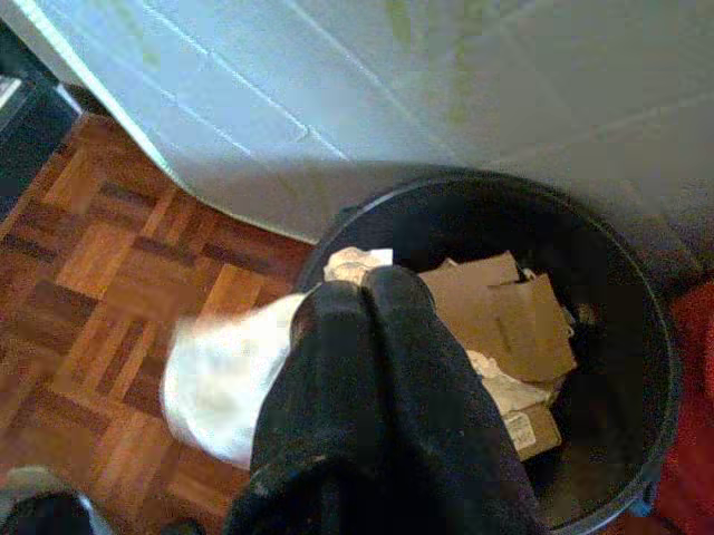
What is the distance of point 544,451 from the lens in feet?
1.309

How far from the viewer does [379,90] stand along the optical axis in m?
0.309

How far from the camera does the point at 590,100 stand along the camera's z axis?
0.254 metres

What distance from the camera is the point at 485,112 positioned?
0.957ft

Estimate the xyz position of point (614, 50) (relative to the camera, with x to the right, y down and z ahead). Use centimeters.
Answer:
(12.7, -10.4, 22.1)

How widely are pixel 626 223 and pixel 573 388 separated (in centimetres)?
15.6

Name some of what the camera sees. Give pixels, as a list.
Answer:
- round black trash bin [626,334]

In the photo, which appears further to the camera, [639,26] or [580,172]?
[580,172]

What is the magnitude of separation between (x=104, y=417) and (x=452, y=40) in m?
0.696

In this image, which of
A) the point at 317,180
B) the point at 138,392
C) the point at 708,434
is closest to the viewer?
the point at 708,434

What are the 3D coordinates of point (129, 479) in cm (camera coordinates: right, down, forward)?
(-31.8, 30.5, 63.1)

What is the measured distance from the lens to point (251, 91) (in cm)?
36.2

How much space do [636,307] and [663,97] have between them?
0.559 ft

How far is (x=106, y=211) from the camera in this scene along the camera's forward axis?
0.789 meters

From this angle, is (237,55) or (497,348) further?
(497,348)

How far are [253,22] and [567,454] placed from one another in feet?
1.348

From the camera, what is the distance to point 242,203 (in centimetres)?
64.3

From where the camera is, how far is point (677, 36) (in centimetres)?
20.5
